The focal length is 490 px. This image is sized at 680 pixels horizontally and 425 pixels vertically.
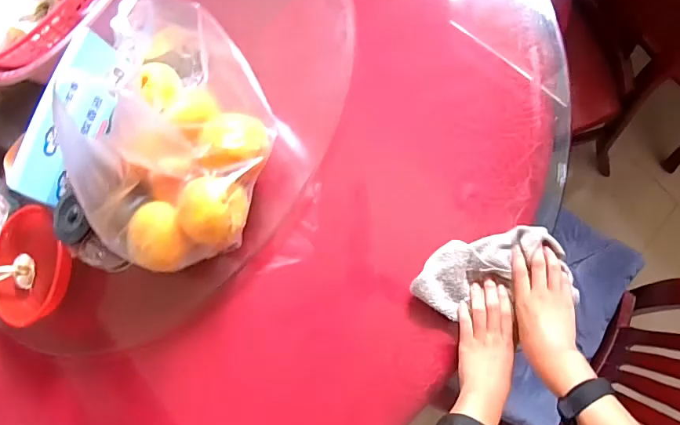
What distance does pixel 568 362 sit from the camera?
1.405ft

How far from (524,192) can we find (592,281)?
32.0cm

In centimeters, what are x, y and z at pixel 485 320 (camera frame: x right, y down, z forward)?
(16.0, 11.8, 50.7)

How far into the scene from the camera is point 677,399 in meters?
0.51

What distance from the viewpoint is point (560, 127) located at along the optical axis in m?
0.58

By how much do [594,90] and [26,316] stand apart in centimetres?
119.9

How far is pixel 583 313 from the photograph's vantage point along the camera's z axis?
761mm

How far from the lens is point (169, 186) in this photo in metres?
0.55

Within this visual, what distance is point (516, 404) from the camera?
0.74 metres

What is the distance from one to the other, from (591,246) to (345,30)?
1.801 feet

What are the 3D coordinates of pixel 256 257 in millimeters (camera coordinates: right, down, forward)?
(-107, 56, 615)

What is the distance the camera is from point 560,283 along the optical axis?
0.49m

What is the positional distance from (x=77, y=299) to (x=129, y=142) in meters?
0.34

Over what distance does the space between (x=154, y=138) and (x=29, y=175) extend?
21.7 centimetres

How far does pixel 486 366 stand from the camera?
0.48m

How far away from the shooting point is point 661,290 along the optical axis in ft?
2.19

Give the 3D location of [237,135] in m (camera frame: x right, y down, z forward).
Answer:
(-0.120, -0.091, 0.552)
